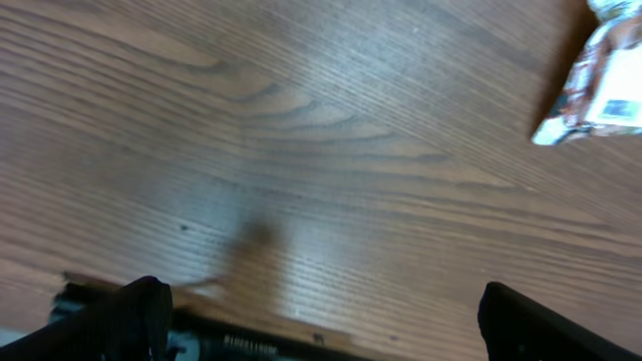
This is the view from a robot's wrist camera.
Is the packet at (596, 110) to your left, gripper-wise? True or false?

false

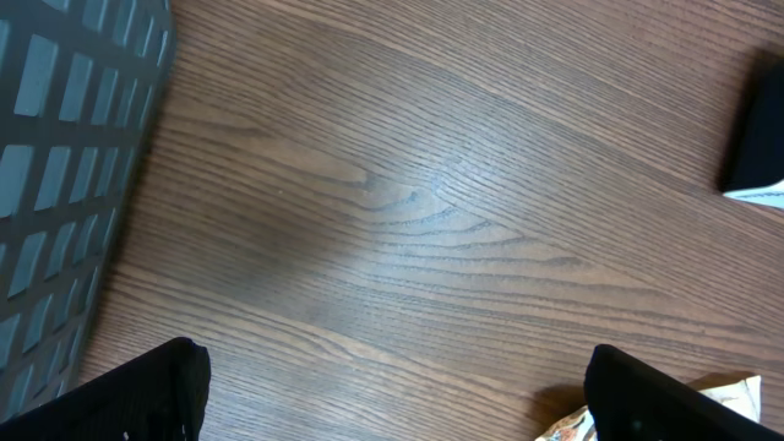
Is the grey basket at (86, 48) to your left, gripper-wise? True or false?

true

